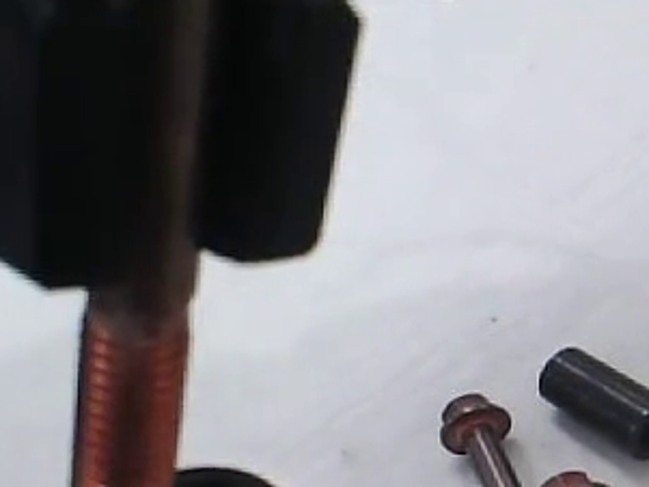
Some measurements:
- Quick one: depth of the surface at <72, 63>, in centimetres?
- 6.0 centimetres
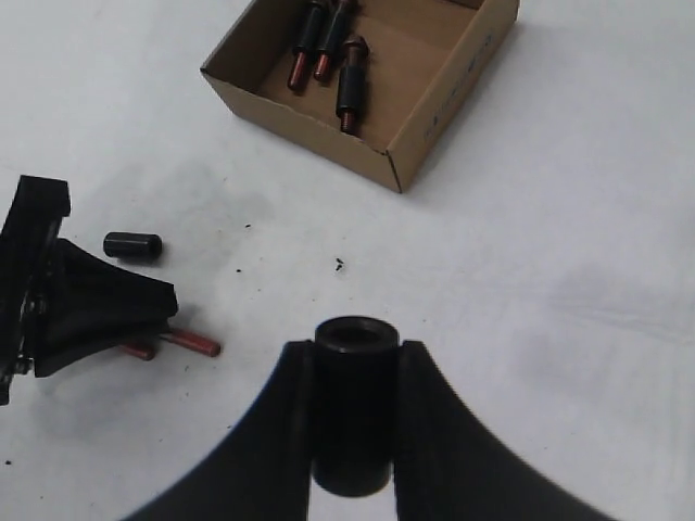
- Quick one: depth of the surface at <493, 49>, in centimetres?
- 35.9 centimetres
